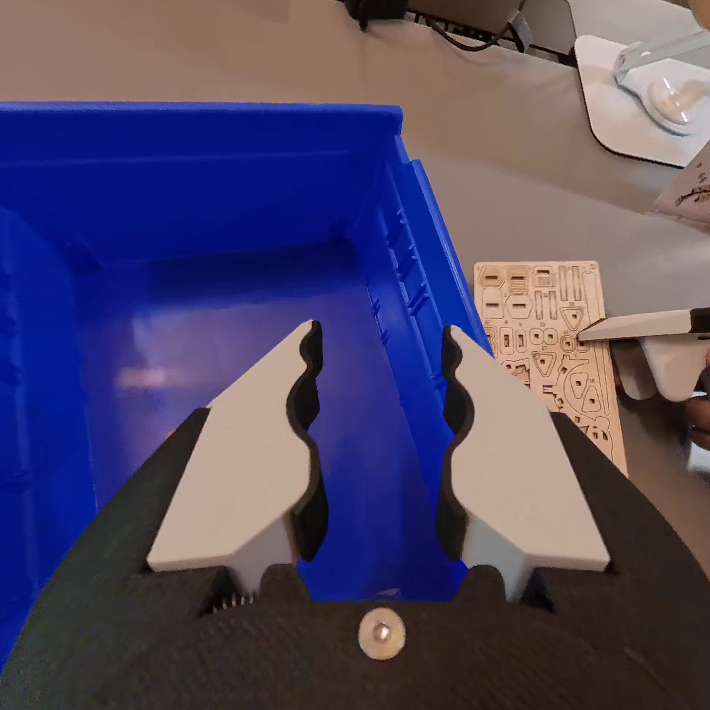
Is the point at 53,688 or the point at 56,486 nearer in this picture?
the point at 53,688

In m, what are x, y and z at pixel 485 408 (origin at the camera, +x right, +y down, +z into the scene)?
(0.032, 0.013, 0.092)

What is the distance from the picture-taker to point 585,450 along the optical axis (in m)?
0.08

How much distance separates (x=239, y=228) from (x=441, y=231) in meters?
0.14

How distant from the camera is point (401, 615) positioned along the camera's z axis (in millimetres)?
51

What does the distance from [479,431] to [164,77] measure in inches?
14.64

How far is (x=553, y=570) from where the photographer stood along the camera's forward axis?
0.191ft

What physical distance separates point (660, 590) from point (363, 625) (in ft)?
0.15

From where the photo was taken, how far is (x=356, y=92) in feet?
1.16

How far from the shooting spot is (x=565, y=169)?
370 millimetres

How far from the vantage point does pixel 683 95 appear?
0.42 meters

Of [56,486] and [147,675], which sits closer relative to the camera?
[147,675]

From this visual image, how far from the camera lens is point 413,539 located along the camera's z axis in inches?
9.32

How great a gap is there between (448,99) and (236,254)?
0.847 ft

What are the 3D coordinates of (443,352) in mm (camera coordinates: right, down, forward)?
(30, -1, 129)

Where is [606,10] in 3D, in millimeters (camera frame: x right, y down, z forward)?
(313, -424, 469)

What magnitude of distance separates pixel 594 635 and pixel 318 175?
0.24 meters

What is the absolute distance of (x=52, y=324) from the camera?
8.82 inches

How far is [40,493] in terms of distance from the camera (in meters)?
0.18
